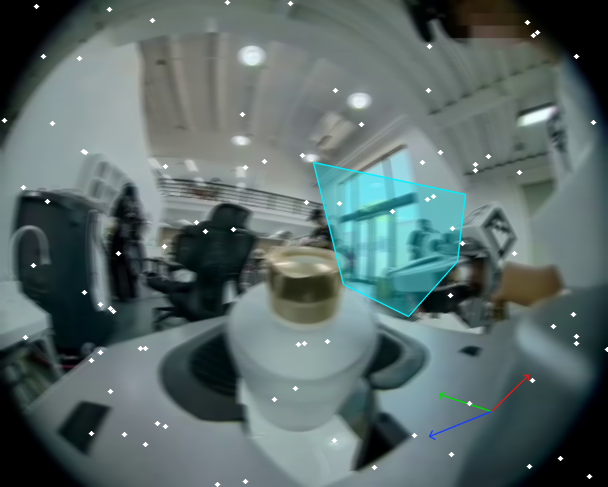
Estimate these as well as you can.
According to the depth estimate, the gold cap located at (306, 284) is 0.06 m from the camera.
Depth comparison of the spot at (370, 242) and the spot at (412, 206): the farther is the spot at (370, 242).
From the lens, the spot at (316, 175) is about 6.66 m away.
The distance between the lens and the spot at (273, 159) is 5.76 m.
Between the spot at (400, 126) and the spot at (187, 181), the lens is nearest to the spot at (400, 126).
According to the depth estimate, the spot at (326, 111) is 3.95 m from the camera.
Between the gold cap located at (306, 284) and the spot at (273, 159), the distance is 6.95 m.
